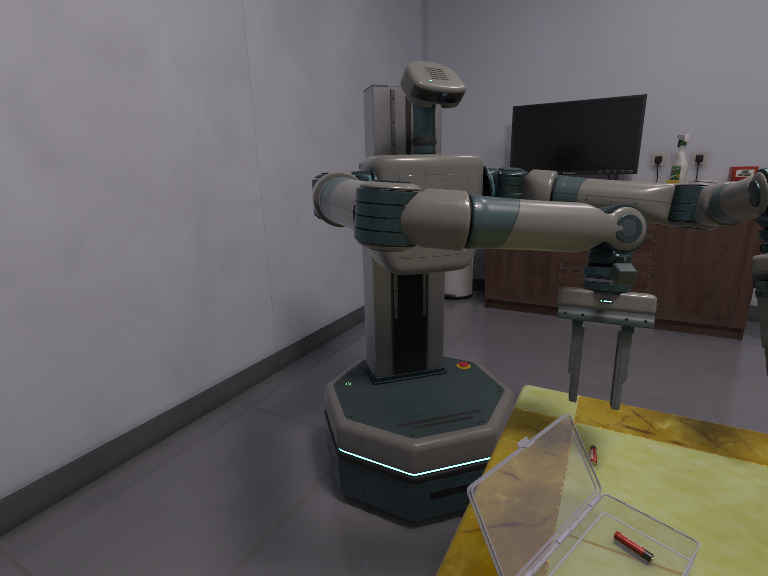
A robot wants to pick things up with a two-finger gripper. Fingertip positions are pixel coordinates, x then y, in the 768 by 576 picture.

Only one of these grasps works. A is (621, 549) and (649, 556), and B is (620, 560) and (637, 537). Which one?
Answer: B

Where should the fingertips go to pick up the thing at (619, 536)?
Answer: [[608, 534], [659, 568]]

